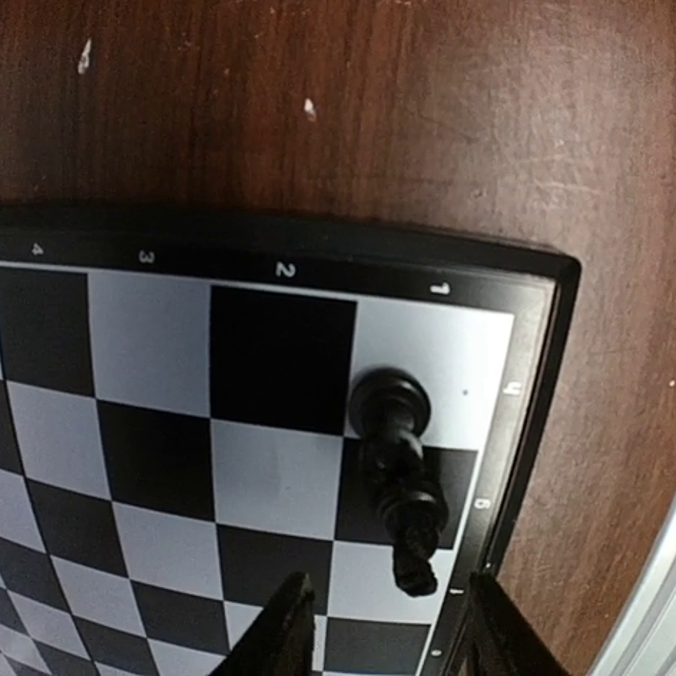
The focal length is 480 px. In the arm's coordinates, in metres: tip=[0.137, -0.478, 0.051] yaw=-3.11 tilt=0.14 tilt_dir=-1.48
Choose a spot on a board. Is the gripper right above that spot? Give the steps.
Board: at (136, 443)
Going straight down, the gripper lands at: (392, 530)
Gap right in the picture: about -0.064 m
Gap up in the picture: about 0.023 m
Picture right, in the arm's axes = (cos(yaw), sin(yaw)) = (cos(-3.11), sin(-3.11)) = (-1.000, -0.032)
Picture up, in the arm's axes = (-sin(yaw), cos(yaw)) = (0.032, -1.000)
Move = gap right * picture right + gap up * picture up = -0.064 * (-1.000, -0.032) + 0.023 * (0.032, -1.000) = (0.065, -0.021) m
Target = tip + move = (0.137, -0.478) + (0.065, -0.021) = (0.202, -0.499) m
Length of the move = sqrt(0.065^2 + (-0.021)^2) = 0.068 m
Lined up (within 0.02 m)? 0.068 >= 0.02, so no
